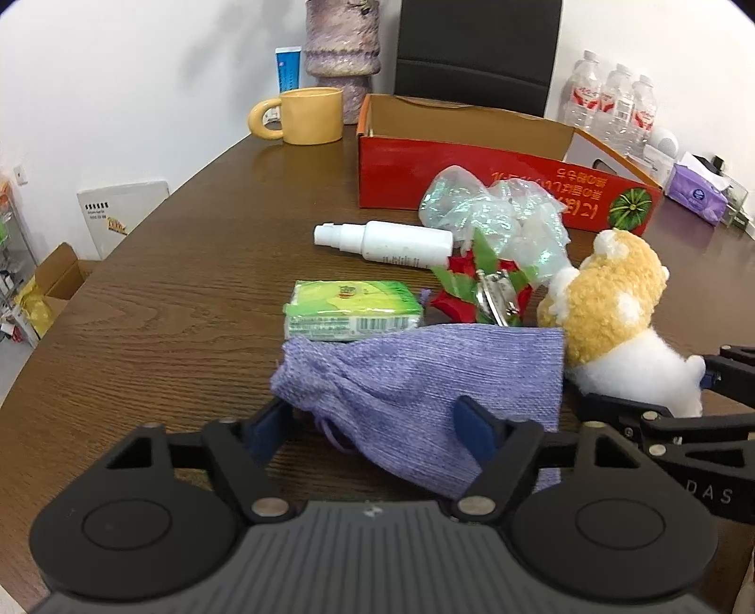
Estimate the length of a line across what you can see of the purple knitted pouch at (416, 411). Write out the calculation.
Real size ≈ 6.7 cm
Edge pixels: (416, 328), (416, 485)
Size in the image = 485 - 328 = 157 px
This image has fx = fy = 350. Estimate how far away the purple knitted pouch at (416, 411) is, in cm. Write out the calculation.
Distance from the camera = focal length × real size / size in the image = 350 × 6.7 / 157 = 14.9 cm
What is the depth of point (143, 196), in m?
0.797
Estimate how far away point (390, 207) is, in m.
0.314
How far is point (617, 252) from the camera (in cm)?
16.1
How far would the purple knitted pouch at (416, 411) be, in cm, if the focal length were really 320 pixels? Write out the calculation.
Distance from the camera = focal length × real size / size in the image = 320 × 6.7 / 157 = 13.7 cm
